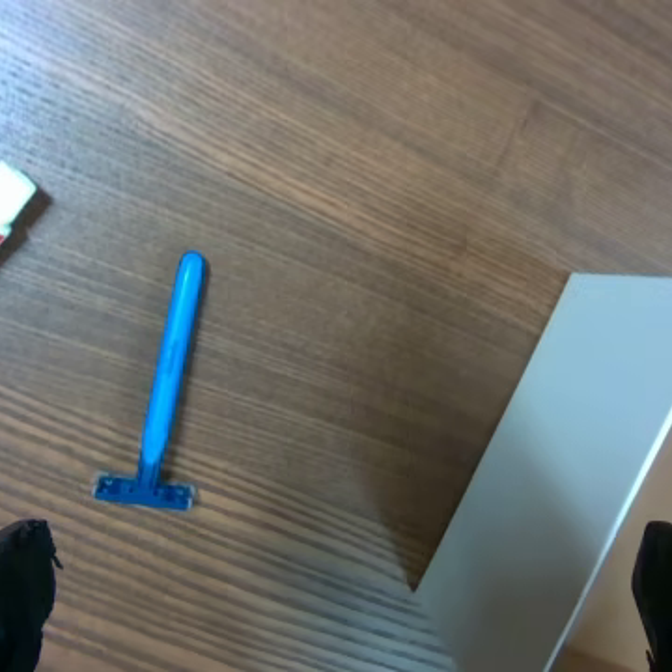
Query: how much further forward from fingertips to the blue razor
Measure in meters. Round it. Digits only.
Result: 0.13
